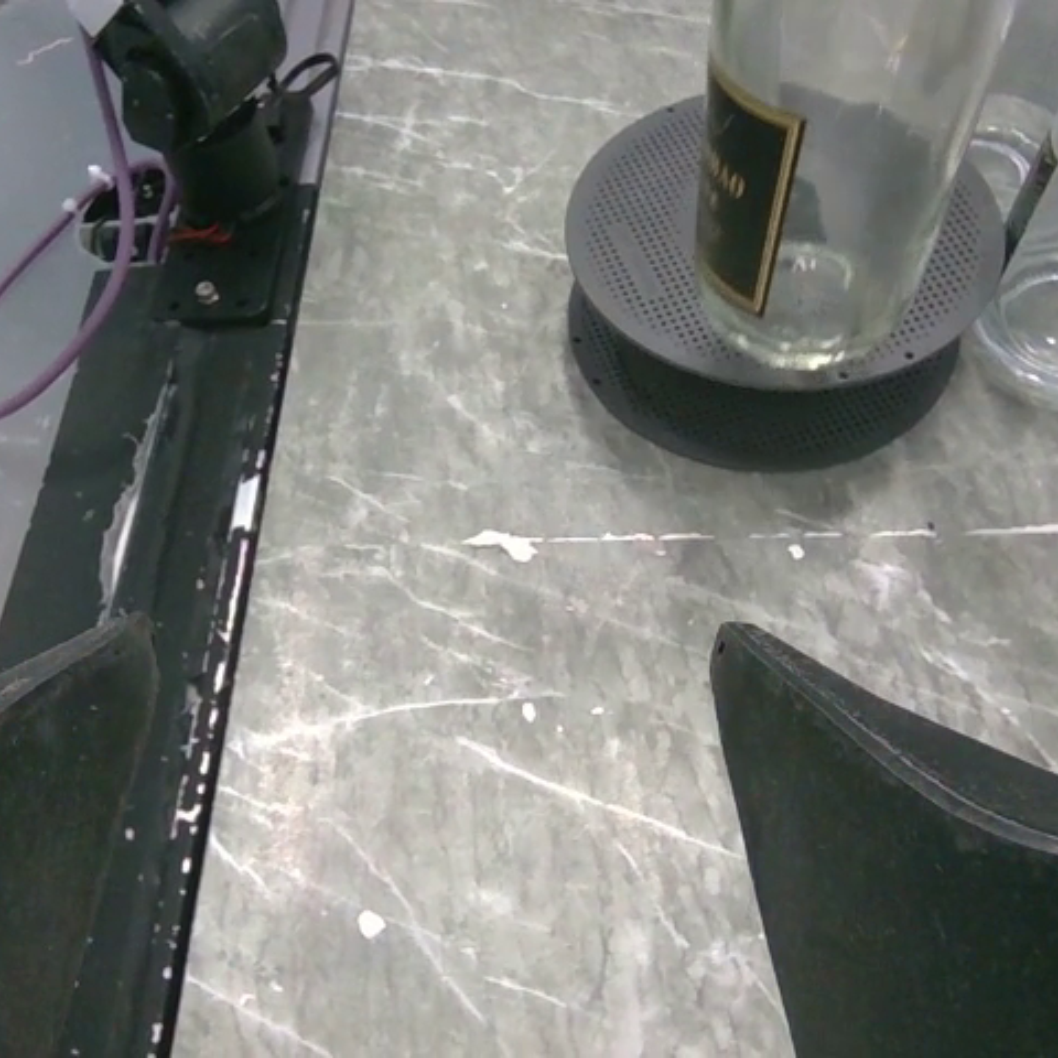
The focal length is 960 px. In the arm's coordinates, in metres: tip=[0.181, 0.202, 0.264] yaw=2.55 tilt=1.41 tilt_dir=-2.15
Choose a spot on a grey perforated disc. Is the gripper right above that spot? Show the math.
Grey perforated disc: pixel (741, 413)
Going straight down, the gripper lands at: (525, 915)
Offset right in the image ≈ 0.114 m
Offset up in the image ≈ 0.228 m
Image right, in the arm's axes = (cos(yaw), sin(yaw)) = (cos(2.55), sin(2.55)) = (-0.830, 0.558)
Image up, in the arm's axes = (-sin(yaw), cos(yaw)) = (-0.558, -0.830)
Move = offset right × image right + offset up × image up = 0.114 × (-0.830, 0.558) + 0.228 × (-0.558, -0.830) = (-0.222, -0.126) m
Target = tip + move = (0.181, 0.202) + (-0.222, -0.126) = (-0.041, 0.076) m
Distance to move = √((-0.222)² + (-0.126)²) = 0.255 m
Lined up (within 0.02 m)? 0.255 ≥ 0.02, so no
